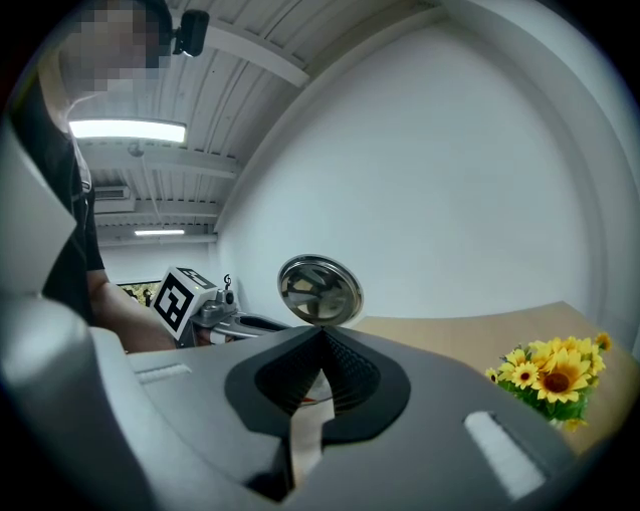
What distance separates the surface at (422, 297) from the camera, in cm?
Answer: The depth is 63.5 cm.
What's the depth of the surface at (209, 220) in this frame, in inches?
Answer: 170.2 in or so.
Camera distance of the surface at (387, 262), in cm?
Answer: The camera is 76.5 cm from the surface at (387, 262).
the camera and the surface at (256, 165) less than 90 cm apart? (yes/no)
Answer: no
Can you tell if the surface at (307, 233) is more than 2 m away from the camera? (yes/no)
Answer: no
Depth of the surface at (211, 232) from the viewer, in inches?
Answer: The depth is 179.0 in.
